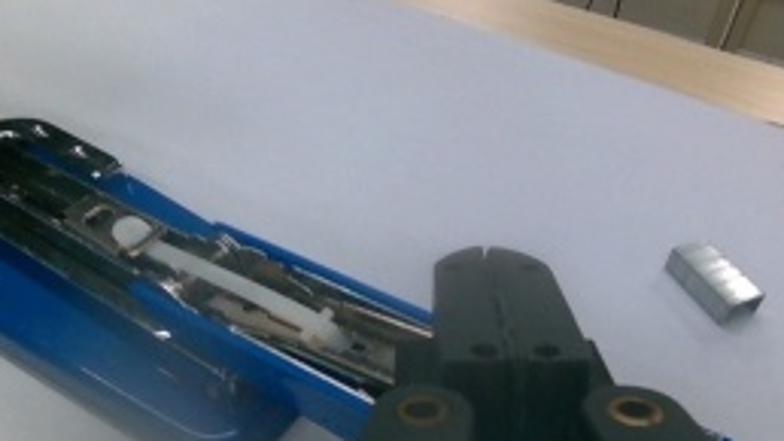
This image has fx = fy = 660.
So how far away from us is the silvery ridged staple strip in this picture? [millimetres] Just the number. 177
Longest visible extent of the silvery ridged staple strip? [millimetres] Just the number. 26
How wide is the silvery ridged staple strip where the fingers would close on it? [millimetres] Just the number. 14
